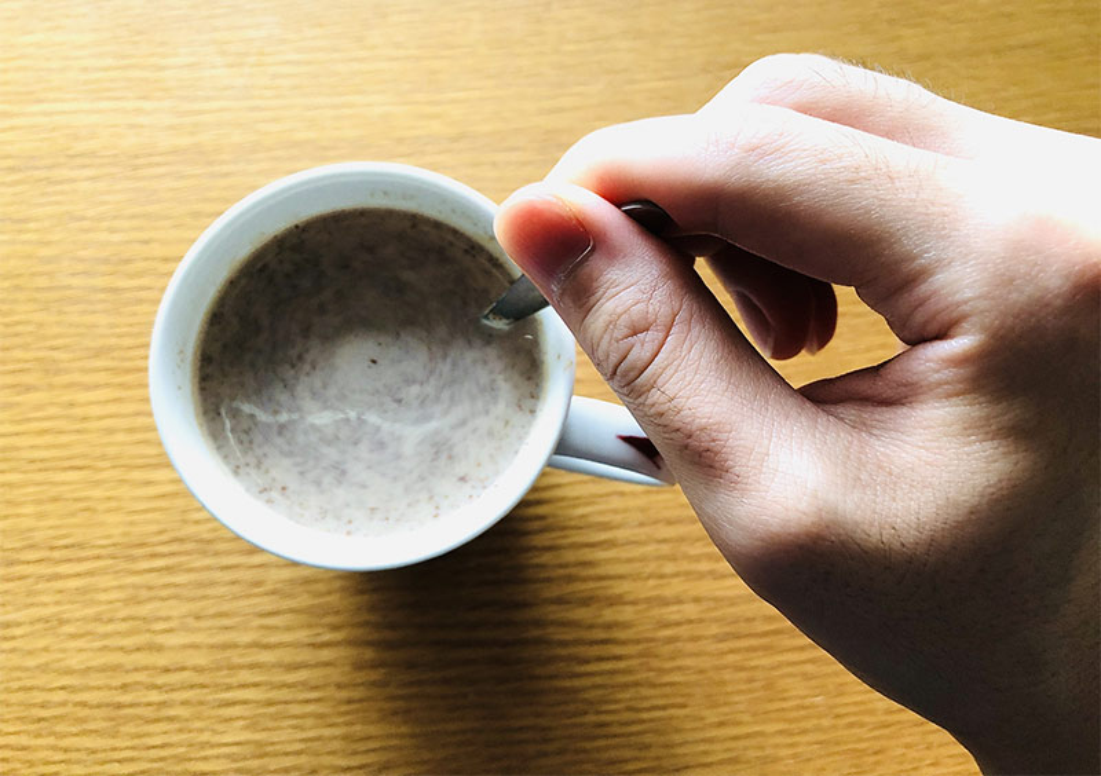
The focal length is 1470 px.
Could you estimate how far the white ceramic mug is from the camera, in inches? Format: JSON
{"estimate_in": 10.5}
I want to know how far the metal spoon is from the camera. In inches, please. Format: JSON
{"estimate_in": 10.7}
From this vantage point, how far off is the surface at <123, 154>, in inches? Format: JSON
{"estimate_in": 12.1}
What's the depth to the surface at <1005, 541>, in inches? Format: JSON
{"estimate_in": 9.5}
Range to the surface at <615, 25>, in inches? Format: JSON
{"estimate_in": 12.6}
